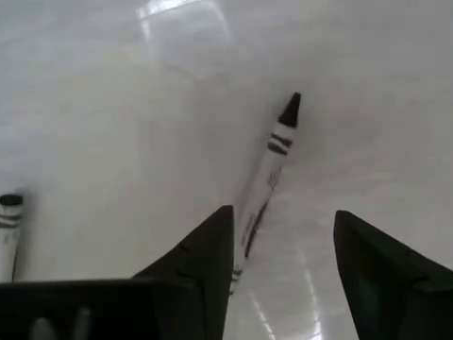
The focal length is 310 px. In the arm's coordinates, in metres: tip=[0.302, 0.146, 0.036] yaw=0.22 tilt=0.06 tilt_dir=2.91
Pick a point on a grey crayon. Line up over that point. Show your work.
Grey crayon: at (268, 179)
Where the gripper would land: (284, 199)
Offset right in the picture ≈ -0.007 m
Offset up in the picture ≈ 0.009 m
Picture right, in the arm's axes = (cos(yaw), sin(yaw)) = (cos(0.22), sin(0.22)) = (0.976, 0.218)
Picture up, in the arm's axes = (-sin(yaw), cos(yaw)) = (-0.218, 0.976)
Move = offset right · picture right + offset up · picture up = -0.007 · (0.976, 0.218) + 0.009 · (-0.218, 0.976) = (-0.009, 0.007) m
Target = tip + move = (0.302, 0.146) + (-0.009, 0.007) = (0.293, 0.153) m
Distance to move = √((-0.009)² + 0.007²) = 0.011 m
Already lined up (within 0.02 m)? 0.011 < 0.02, so yes
